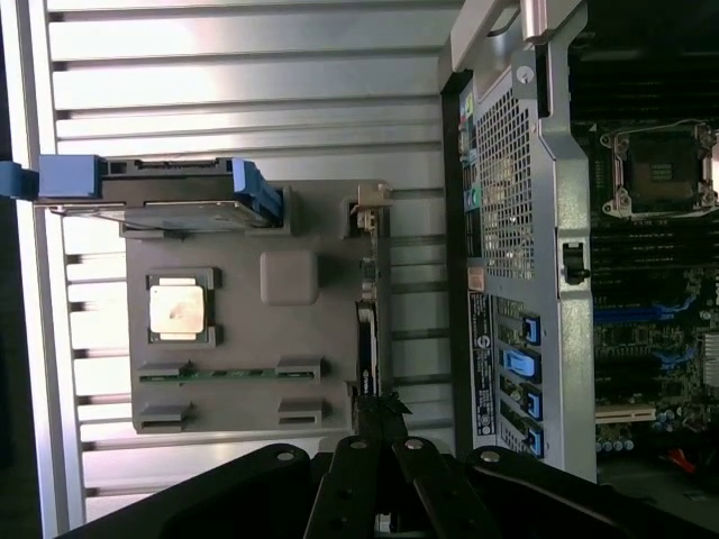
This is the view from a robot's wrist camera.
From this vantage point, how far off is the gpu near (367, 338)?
Around 29.4 centimetres
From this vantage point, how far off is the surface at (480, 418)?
Around 36.2 centimetres
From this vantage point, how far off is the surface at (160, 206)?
Around 21.7 centimetres
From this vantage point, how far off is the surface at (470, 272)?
Around 35.2 centimetres
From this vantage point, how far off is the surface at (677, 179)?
Around 35.9 centimetres
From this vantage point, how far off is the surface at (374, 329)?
Around 29.4 centimetres
